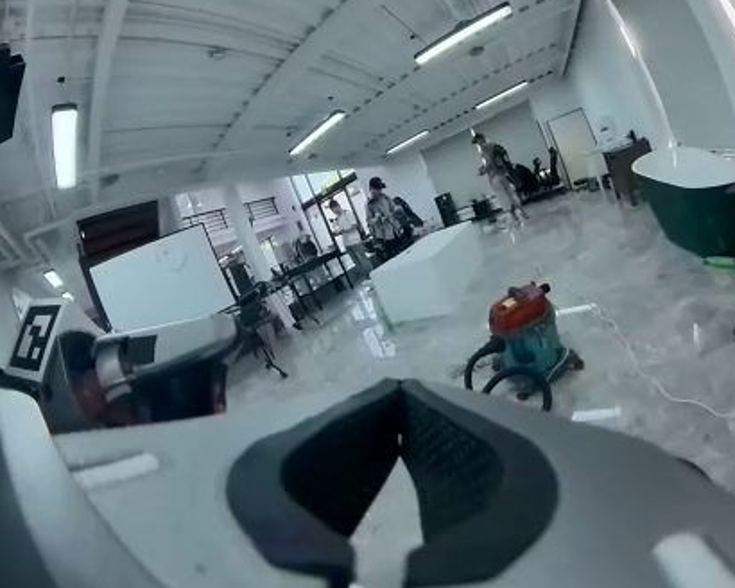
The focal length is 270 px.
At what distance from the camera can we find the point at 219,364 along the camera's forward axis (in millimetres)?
183

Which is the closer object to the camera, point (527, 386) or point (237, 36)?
point (527, 386)

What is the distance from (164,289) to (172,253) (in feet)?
1.158

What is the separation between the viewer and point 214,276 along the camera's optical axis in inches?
103.33

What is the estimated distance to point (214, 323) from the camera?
6.79 inches

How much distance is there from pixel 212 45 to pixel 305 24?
0.847 m

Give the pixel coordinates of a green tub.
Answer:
(705, 192)

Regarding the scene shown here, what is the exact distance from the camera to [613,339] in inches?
42.82

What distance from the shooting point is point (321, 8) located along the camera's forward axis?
155.1cm

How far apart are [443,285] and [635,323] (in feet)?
5.017

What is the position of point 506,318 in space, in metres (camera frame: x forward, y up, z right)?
(1.120, -0.123, 0.615)

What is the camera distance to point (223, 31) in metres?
1.453

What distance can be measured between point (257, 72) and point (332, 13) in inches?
39.49

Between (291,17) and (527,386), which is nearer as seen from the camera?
(527,386)

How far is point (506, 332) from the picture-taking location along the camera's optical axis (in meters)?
1.118

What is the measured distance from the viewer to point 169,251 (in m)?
2.354

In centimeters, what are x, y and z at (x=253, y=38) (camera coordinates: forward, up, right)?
(167.1, 215.6, -108.8)

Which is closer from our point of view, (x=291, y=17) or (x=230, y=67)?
(x=291, y=17)
